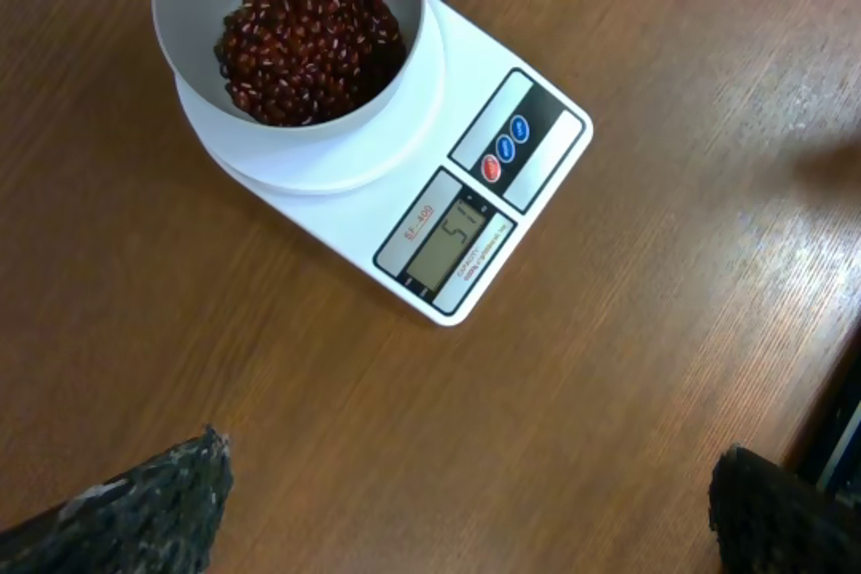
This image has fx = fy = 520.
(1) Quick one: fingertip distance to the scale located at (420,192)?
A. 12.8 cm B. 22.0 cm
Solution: B
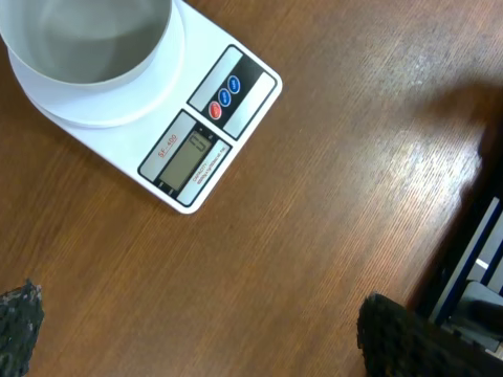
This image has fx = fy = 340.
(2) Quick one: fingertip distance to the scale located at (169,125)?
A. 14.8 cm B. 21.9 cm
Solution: B
